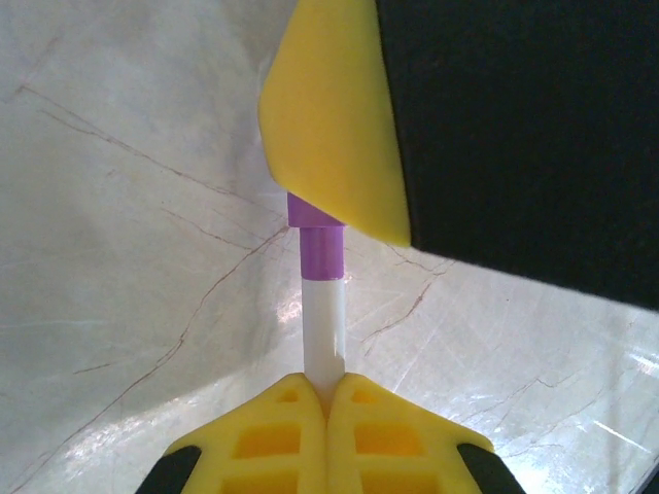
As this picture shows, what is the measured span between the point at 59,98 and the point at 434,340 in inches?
4.83

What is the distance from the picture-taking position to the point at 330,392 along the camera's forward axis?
0.084 meters

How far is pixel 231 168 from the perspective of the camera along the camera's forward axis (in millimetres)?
91

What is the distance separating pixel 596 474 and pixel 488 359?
152 mm

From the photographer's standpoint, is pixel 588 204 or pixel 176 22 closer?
pixel 588 204

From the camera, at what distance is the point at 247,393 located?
0.348 ft

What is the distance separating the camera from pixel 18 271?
7.6 centimetres

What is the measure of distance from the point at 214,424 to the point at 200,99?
0.064 m

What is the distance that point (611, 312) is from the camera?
198 millimetres

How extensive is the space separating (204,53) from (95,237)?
4.4cm

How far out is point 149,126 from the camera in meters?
0.081

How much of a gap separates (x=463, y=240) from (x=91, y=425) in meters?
0.090

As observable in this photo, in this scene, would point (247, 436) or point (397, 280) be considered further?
point (397, 280)

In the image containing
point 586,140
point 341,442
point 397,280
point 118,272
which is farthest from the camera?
point 397,280

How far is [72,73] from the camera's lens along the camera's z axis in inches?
2.89

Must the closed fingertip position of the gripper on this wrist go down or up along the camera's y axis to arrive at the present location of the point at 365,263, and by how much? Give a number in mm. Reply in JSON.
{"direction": "up", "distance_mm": 31}

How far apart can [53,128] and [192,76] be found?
28 millimetres

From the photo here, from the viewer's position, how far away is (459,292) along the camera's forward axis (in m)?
0.139

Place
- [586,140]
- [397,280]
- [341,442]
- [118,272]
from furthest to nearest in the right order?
[397,280], [118,272], [341,442], [586,140]

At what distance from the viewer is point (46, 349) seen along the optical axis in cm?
8.1

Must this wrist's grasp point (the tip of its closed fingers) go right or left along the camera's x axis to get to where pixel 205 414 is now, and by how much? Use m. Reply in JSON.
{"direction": "left", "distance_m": 0.031}

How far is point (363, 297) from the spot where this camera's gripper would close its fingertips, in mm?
35

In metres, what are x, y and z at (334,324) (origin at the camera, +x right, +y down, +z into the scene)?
(0.002, 0.016, 0.084)

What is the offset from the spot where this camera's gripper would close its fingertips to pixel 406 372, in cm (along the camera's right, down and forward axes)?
(2.7, 0.6, 4.2)

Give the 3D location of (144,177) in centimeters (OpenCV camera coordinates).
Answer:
(-3.7, -1.5, 8.3)

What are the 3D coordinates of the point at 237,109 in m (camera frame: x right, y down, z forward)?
(-0.019, -0.031, 0.089)
